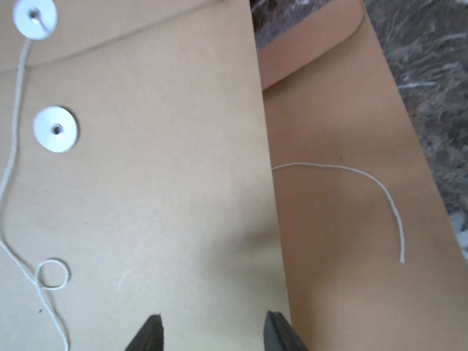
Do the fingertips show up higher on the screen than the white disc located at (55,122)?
no
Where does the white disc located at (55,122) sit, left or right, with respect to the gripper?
left
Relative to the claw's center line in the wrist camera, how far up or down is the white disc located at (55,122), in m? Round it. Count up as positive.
0.07
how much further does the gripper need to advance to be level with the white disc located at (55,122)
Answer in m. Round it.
0.07
